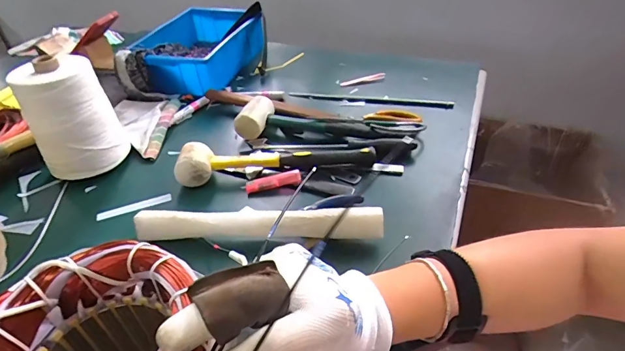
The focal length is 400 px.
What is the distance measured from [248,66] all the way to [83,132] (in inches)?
17.48

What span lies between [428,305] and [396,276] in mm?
31

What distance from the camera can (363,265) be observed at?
0.46 metres

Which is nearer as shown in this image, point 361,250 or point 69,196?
point 361,250

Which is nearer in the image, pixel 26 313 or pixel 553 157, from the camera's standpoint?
pixel 26 313

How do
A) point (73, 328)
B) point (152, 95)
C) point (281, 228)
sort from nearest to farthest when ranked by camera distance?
point (73, 328)
point (281, 228)
point (152, 95)

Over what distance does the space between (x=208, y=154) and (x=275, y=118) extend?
0.14 metres

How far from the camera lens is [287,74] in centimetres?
92.5

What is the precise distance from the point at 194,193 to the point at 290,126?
0.647 ft

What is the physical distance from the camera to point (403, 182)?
0.58 meters

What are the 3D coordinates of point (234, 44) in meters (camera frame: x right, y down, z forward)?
(-0.164, -0.276, 0.832)

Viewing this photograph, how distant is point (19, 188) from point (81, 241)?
18.0 centimetres

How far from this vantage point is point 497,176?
1.05 m

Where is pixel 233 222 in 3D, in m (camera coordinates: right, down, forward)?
(-0.095, 0.056, 0.477)

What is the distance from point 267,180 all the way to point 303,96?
276mm

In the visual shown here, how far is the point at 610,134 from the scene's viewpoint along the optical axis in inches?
48.21

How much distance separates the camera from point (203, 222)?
478 millimetres

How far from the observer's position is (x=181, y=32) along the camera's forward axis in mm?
968

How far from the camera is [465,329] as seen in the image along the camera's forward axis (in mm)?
299

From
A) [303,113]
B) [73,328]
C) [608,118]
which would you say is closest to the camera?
[73,328]

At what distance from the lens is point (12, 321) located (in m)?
0.23

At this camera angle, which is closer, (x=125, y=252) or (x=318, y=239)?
(x=125, y=252)

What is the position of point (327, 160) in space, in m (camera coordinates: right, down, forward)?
(0.022, -0.021, 0.578)
